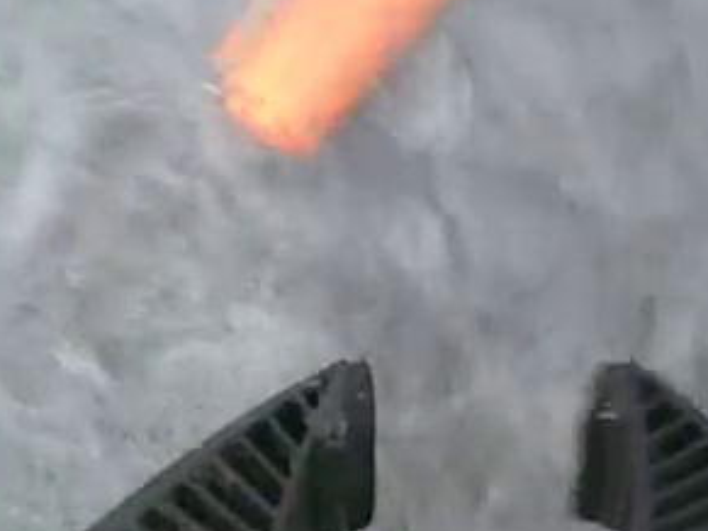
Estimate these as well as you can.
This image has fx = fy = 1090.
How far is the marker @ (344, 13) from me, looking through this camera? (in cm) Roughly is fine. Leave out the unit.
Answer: 15
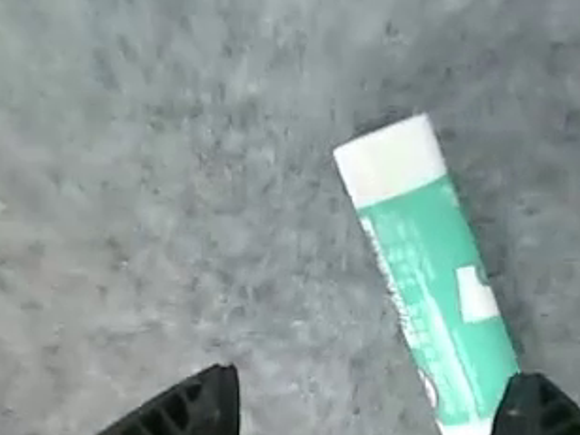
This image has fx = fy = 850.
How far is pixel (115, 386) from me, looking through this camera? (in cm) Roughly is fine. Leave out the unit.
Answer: 19
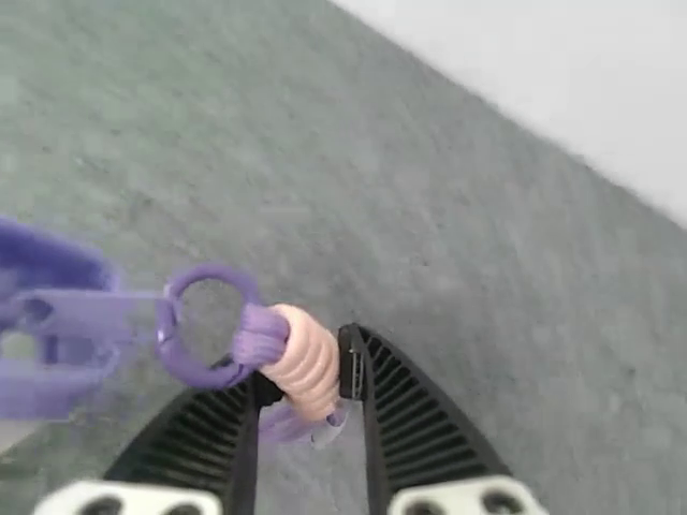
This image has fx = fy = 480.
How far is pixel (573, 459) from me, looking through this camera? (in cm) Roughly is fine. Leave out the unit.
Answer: 29
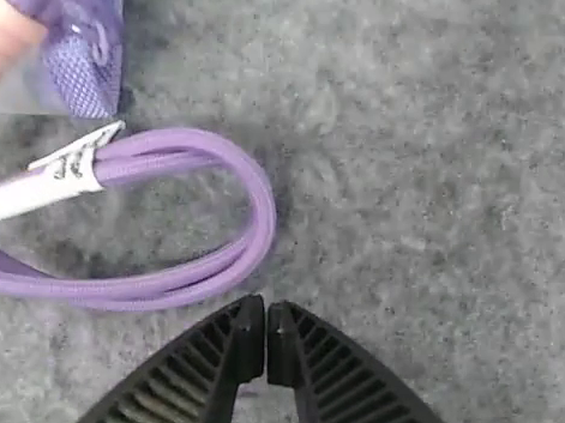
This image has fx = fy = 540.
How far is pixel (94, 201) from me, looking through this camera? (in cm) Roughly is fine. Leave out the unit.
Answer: 14
